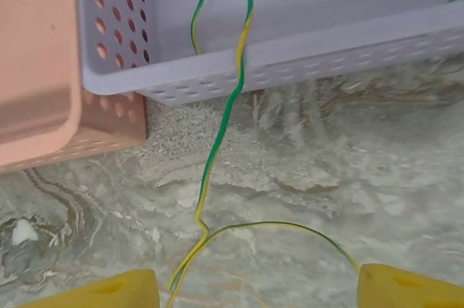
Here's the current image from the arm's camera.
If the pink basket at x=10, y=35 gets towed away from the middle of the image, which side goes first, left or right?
left
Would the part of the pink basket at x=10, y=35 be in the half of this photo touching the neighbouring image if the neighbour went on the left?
yes
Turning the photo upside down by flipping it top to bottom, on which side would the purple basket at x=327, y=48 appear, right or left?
right
